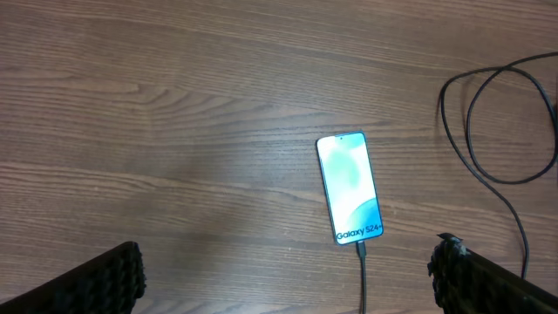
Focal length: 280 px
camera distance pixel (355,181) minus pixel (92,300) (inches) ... 13.7
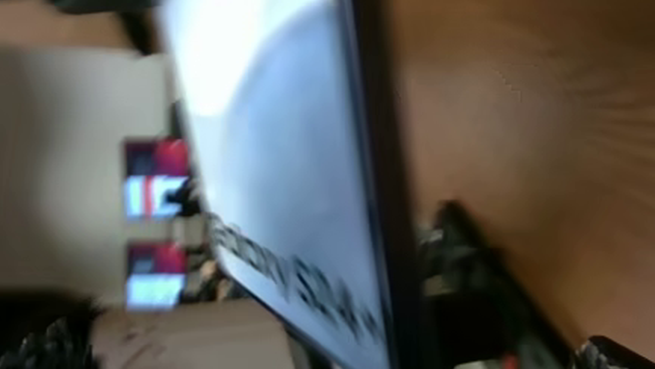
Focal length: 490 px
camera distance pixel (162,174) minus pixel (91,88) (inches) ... -17.9
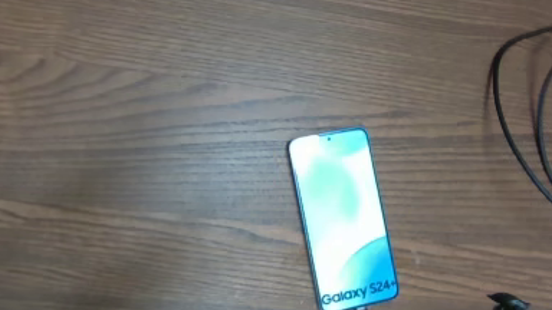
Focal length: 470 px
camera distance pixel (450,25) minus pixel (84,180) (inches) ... 4.0
